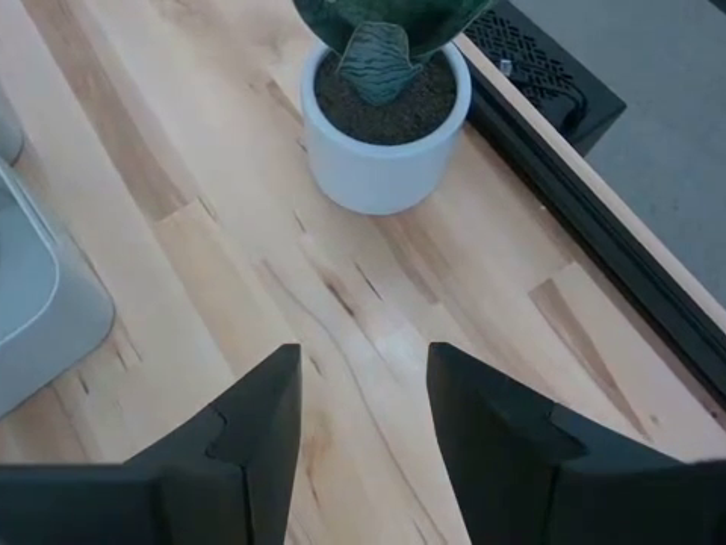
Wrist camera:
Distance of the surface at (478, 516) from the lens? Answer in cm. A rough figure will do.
about 8 cm
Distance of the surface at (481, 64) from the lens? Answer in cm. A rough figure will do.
about 37 cm
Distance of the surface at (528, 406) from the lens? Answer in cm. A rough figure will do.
about 8 cm
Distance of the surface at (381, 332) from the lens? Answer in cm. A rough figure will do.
about 31 cm
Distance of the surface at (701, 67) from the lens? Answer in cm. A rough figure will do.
about 150 cm
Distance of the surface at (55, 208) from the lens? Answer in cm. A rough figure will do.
about 32 cm
